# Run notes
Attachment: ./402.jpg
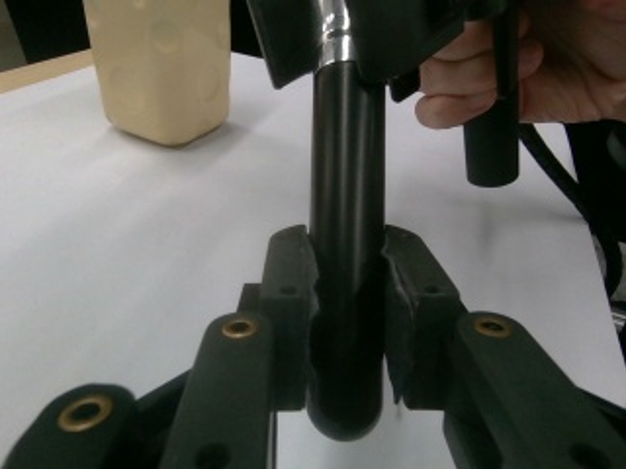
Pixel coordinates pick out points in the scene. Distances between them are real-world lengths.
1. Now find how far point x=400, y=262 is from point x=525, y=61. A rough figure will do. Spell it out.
fifteen centimetres
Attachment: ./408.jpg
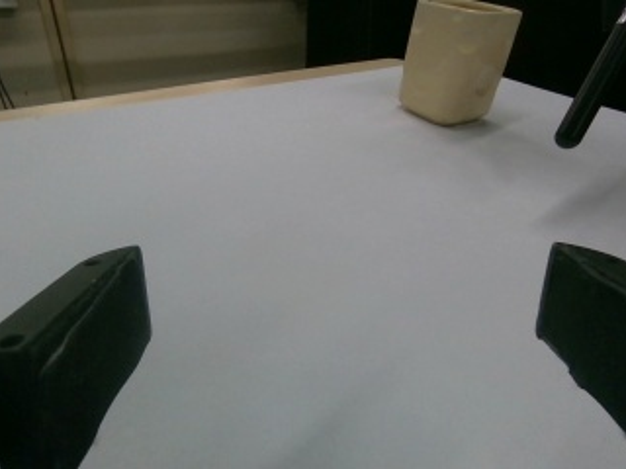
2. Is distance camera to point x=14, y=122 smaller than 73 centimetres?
yes
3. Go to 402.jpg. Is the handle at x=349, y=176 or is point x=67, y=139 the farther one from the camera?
point x=67, y=139
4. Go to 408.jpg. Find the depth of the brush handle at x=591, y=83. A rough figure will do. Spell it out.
twenty-eight centimetres
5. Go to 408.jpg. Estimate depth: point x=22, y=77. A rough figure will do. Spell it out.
one hundred twenty-two centimetres
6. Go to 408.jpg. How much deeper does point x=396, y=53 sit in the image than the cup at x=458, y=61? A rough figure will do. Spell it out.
eighty-six centimetres
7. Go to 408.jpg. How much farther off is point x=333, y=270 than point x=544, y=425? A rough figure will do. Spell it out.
seven centimetres
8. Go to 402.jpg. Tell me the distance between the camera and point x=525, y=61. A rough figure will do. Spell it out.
nineteen centimetres
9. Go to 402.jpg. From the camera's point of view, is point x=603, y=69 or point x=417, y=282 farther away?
point x=603, y=69
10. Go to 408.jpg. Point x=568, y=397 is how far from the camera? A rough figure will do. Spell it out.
nineteen centimetres
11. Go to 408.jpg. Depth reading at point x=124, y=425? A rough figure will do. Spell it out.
fifteen centimetres
